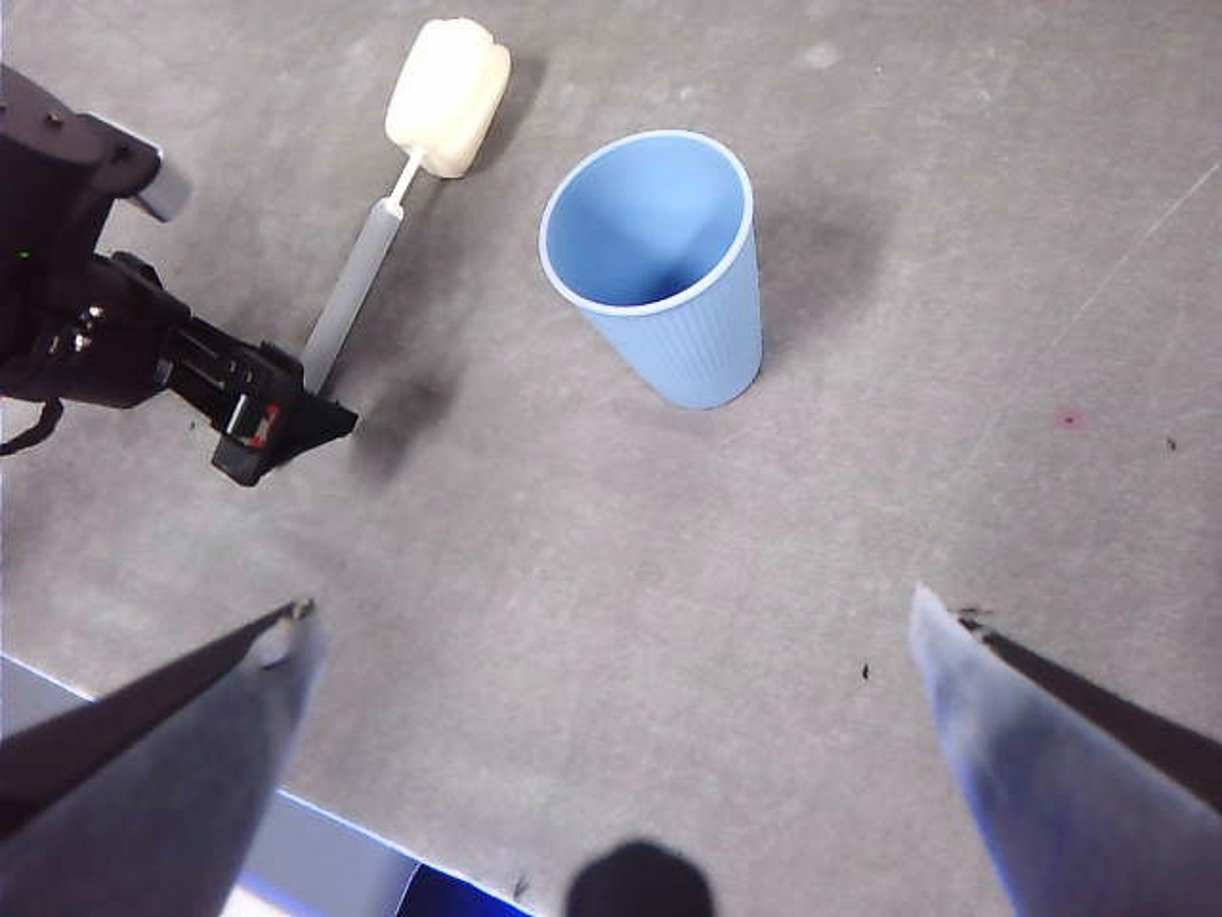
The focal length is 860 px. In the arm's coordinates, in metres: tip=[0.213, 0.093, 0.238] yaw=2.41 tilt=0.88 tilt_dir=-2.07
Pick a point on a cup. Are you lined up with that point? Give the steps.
Cup: pixel (646, 234)
Where the gripper would land if lowered straight down: (781, 792)
Error right in the image ≈ -0.035 m
Error up in the image ≈ 0.224 m
Image right, in the arm's axes = (cos(yaw), sin(yaw)) = (cos(2.41), sin(2.41)) = (-0.744, 0.668)
Image up, in the arm's axes = (-sin(yaw), cos(yaw)) = (-0.668, -0.744)
Move = error right · image right + error up · image up = -0.035 · (-0.744, 0.668) + 0.224 · (-0.668, -0.744) = (-0.124, -0.190) m
Goal = tip + move = (0.213, 0.093) + (-0.124, -0.190) = (0.089, -0.097) m
Length of the move = √((-0.124)² + (-0.190)²) = 0.227 m
Lined up (within 0.02 m)? 0.227 ≥ 0.02, so no
